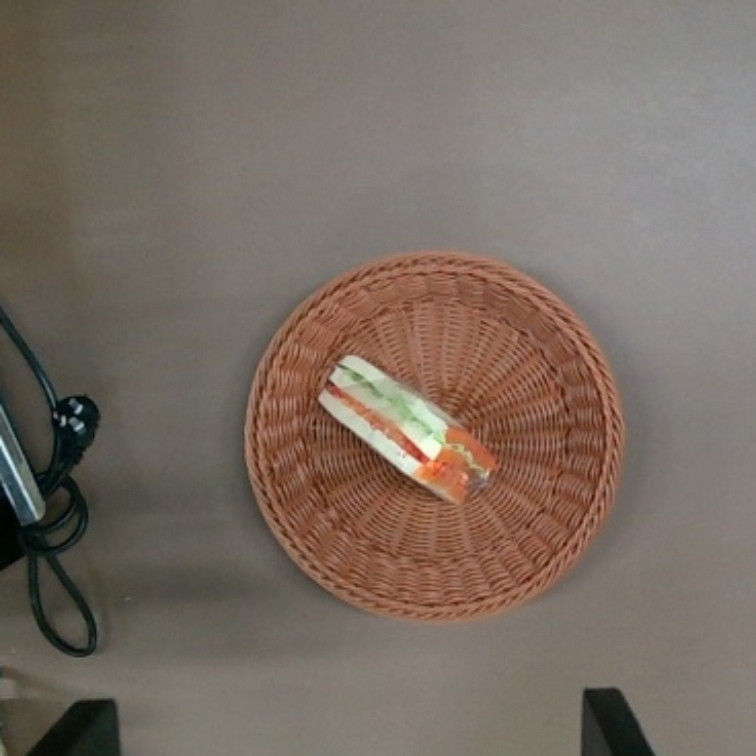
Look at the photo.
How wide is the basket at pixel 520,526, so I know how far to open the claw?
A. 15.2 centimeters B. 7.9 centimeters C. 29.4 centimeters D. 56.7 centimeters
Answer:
C. 29.4 centimeters
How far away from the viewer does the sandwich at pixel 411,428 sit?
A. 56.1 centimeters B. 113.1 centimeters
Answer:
A. 56.1 centimeters
